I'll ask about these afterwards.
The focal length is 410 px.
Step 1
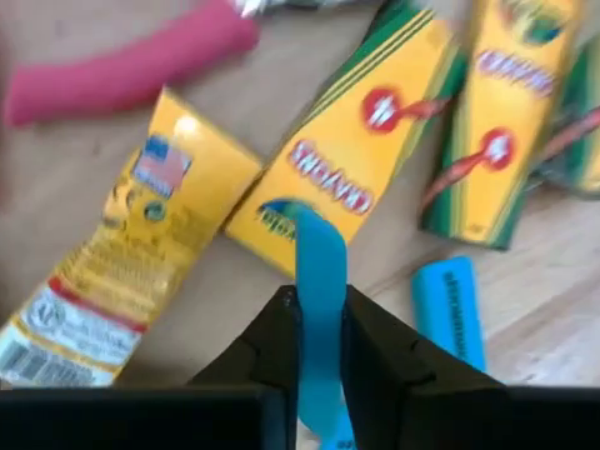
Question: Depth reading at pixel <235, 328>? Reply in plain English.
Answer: The estimated depth of pixel <235, 328> from the camera is 15.1 cm.

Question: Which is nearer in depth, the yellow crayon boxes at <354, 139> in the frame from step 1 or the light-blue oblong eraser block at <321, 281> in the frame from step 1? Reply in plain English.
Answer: Between the light-blue oblong eraser block at <321, 281> in the frame from step 1 and the yellow crayon boxes at <354, 139> in the frame from step 1, the nearer to the camera turns out to be the light-blue oblong eraser block.

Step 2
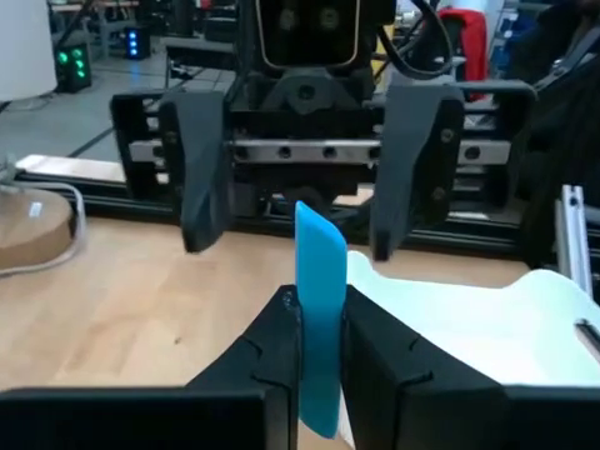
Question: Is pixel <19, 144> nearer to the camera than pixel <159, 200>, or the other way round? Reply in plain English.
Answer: Of pixel <159, 200> and pixel <19, 144>, the one in front from the camera's view is pixel <159, 200>.

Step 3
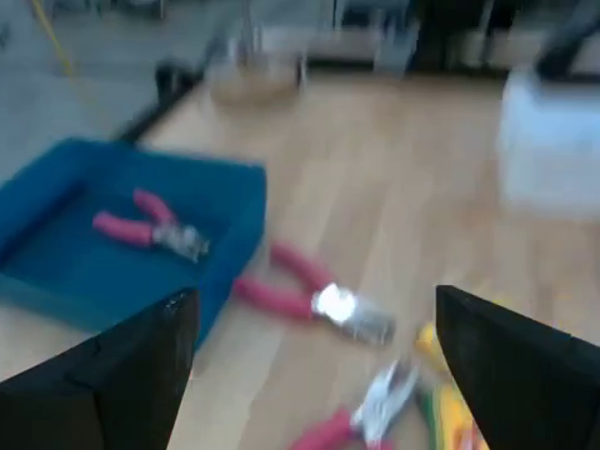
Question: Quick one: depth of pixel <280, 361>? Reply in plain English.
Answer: As far as I can tell, pixel <280, 361> is 31.0 cm from the camera.

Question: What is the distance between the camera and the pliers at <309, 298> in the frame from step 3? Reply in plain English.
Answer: Along the camera's viewing axis, the pliers at <309, 298> in the frame from step 3 is 33.4 cm out.

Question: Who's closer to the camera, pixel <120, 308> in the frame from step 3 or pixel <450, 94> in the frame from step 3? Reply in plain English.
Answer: For pixel <120, 308> in the frame from step 3 versus pixel <450, 94> in the frame from step 3, closer to the camera is pixel <120, 308> in the frame from step 3.

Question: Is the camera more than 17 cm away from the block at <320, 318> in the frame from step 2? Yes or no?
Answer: No.

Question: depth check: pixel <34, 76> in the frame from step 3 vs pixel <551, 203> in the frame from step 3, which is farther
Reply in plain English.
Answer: Of pixel <34, 76> in the frame from step 3 and pixel <551, 203> in the frame from step 3, the one sitting further away is pixel <34, 76> in the frame from step 3.

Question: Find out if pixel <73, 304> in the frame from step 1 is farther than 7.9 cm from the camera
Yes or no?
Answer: Yes.

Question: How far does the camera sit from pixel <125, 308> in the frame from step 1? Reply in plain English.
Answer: Along the camera's viewing axis, pixel <125, 308> in the frame from step 1 is 12.4 cm out.

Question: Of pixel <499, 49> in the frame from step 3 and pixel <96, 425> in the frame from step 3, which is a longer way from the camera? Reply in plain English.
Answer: Between pixel <499, 49> in the frame from step 3 and pixel <96, 425> in the frame from step 3, the more distant from the lens is pixel <499, 49> in the frame from step 3.

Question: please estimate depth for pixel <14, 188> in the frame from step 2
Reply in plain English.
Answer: In camera coordinates, pixel <14, 188> in the frame from step 2 has a depth of 43.9 cm.

